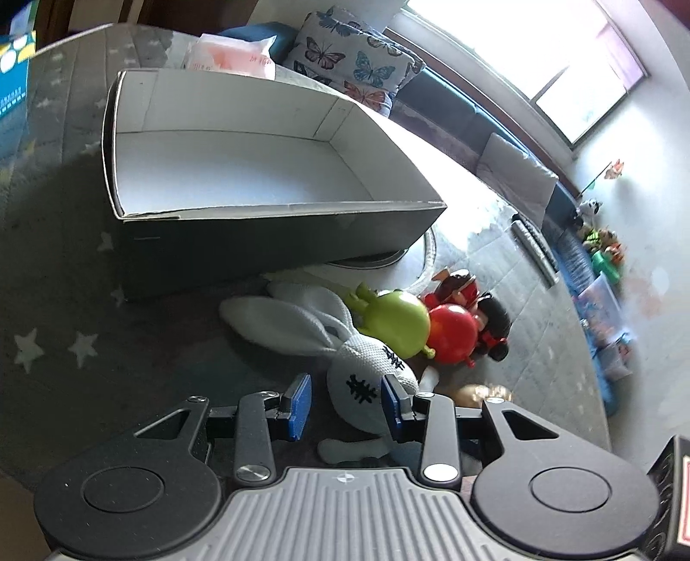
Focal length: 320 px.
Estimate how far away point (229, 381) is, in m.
0.17
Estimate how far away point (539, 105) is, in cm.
203.5
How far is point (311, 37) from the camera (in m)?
1.16
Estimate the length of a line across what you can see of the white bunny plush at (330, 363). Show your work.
True size ~ 13.8 cm
Edges: (272, 282), (390, 447)
Size in pixels = sqrt((390 - 272)**2 + (447 - 282)**2) = 203 px
